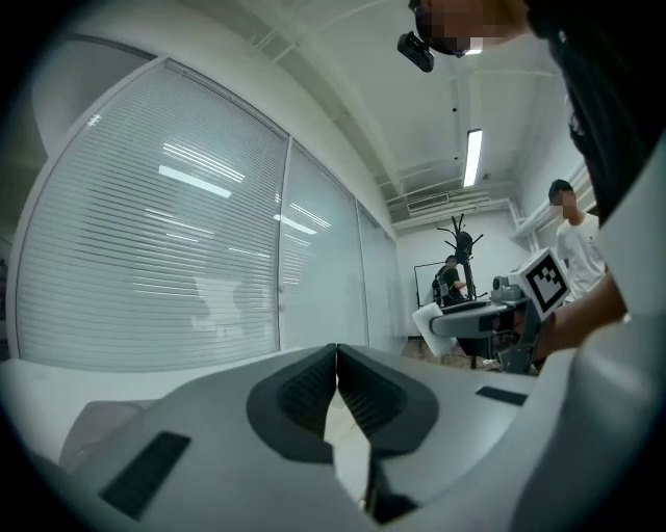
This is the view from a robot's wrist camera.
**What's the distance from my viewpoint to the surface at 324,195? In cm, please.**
Approximately 134.5 cm

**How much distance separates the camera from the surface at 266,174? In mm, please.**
Approximately 842 mm

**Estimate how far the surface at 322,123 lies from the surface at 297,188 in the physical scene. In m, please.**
Approximately 1.419 m

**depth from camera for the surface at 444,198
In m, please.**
Approximately 2.834 m

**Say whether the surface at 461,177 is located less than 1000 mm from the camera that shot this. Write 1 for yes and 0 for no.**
0

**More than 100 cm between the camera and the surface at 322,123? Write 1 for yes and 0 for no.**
1

